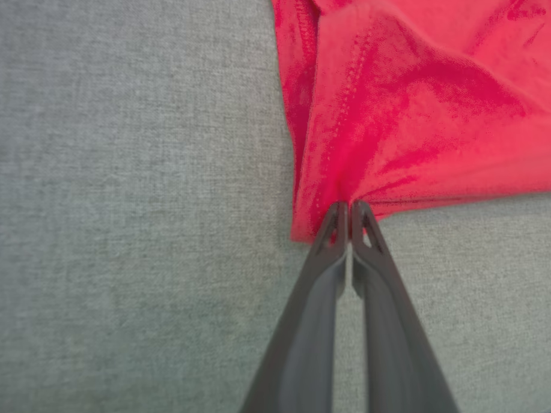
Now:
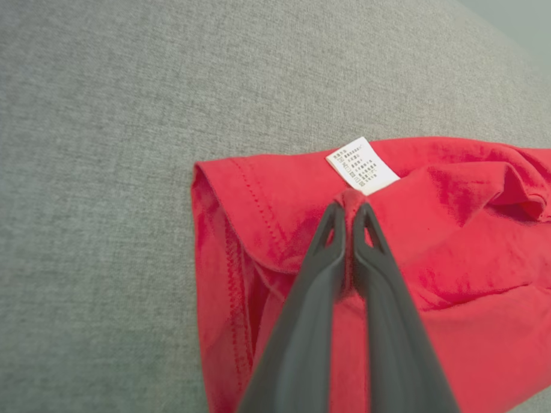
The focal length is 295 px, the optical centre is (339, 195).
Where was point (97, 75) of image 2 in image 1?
[155, 25]
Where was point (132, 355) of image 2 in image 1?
[243, 278]
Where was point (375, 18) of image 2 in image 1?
out of view
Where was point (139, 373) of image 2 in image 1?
[252, 293]
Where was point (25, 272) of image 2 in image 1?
[138, 214]
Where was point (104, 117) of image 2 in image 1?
[172, 65]
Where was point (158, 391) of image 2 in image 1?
[271, 307]
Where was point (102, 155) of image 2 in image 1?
[179, 101]
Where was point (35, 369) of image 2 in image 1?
[164, 297]
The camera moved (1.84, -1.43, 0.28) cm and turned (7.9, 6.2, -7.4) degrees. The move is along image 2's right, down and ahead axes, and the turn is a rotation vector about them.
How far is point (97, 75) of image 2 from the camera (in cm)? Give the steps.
Match in image 1: (155, 25)
Lens distortion: too large to triangulate
Depth by eye ~ 11.2 cm
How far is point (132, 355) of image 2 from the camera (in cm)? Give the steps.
Match in image 1: (243, 278)
Lens distortion: too large to triangulate
Depth by eye ~ 9.5 cm
